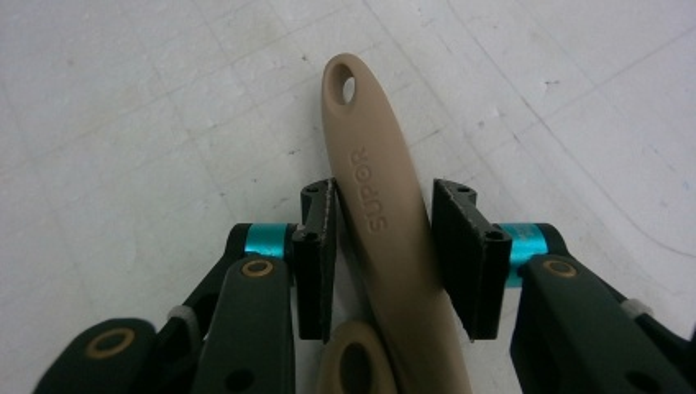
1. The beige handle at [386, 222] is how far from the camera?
about 0.088 meters
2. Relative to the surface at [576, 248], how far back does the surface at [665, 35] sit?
about 0.020 meters
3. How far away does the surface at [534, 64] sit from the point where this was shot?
about 0.125 meters
